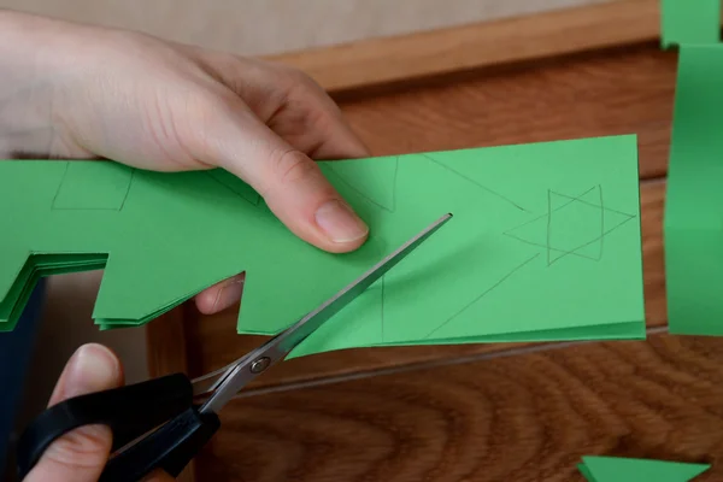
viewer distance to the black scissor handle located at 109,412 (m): 0.40
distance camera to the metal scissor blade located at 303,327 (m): 0.41
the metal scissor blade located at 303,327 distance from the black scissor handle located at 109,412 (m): 0.08
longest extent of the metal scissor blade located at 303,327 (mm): 123
